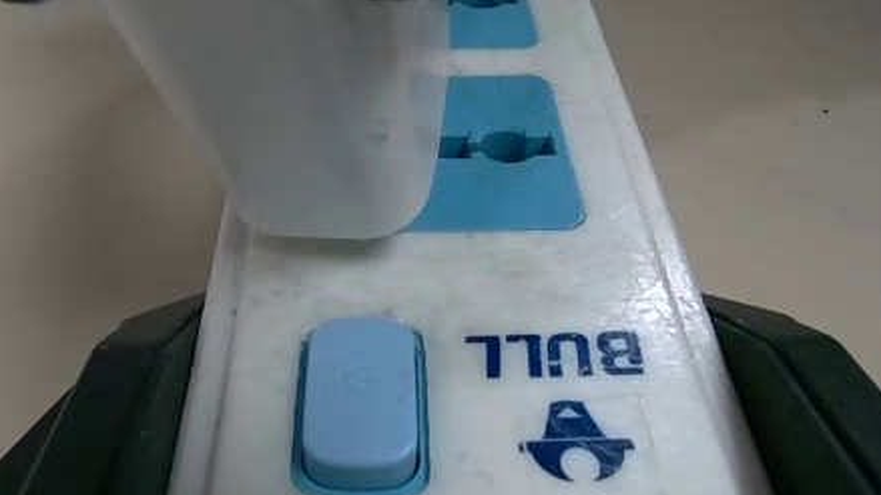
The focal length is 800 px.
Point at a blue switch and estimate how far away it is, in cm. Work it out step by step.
Pixel: (358, 425)
Edge pixels: (298, 408), (424, 408)
Apparent span = 424 - 298 = 126 px
Physical span: about 1.2 cm
Distance = focal length * physical span / apparent span = 800 * 1.2 / 126 = 7.6 cm
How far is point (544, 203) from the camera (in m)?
0.096
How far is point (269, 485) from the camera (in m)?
0.072
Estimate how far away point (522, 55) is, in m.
0.118
